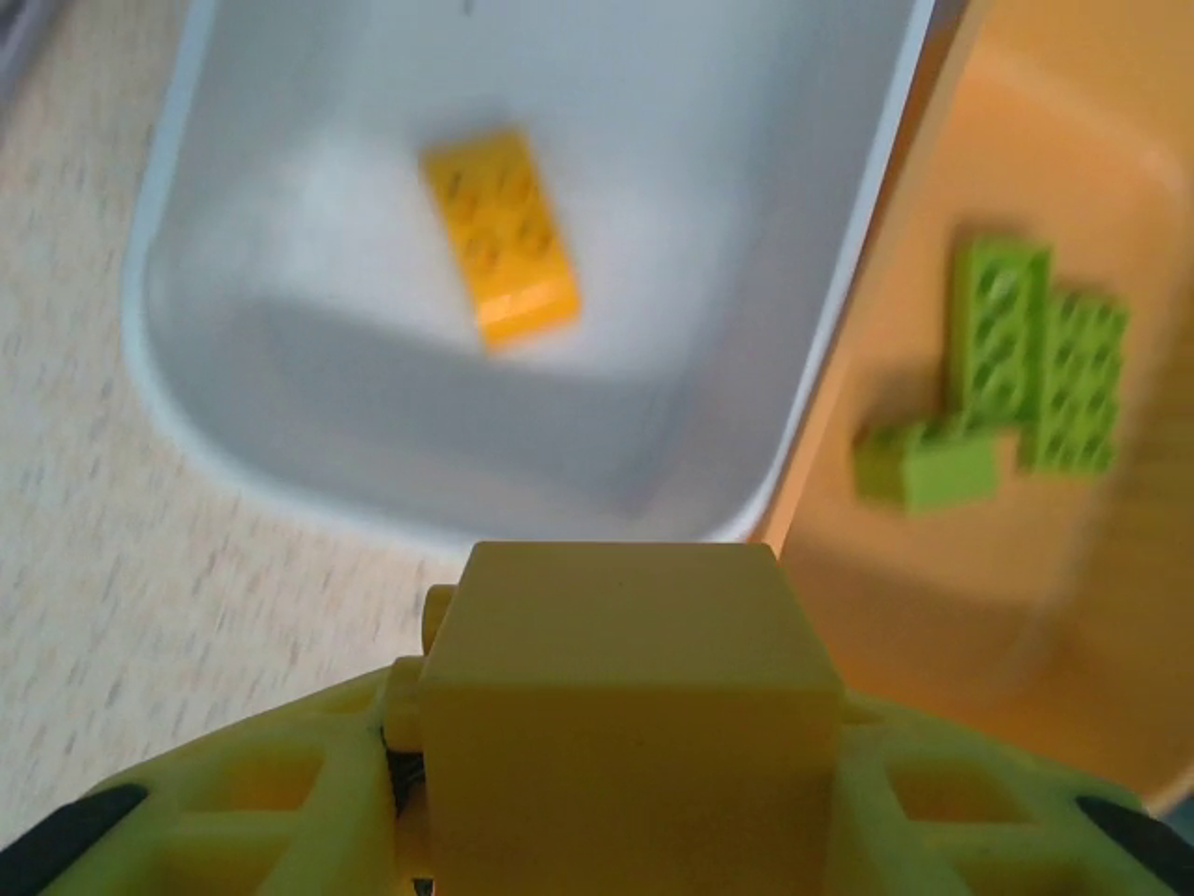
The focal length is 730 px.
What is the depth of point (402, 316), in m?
0.226
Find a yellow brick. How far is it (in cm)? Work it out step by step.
Pixel: (487, 191)
Opposite edges: (470, 141), (537, 331)
Size in pixels = sqrt((537 - 470)^2 + (331 - 141)^2) = 201 px
True size ≈ 5.9 cm
Distance from the camera = focal length * true size / size in pixels = 730 * 5.9 / 201 = 21.4 cm
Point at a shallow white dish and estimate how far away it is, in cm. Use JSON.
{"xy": [711, 135], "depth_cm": 23.9}
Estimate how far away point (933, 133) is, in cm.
18.5
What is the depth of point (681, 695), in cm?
6.3
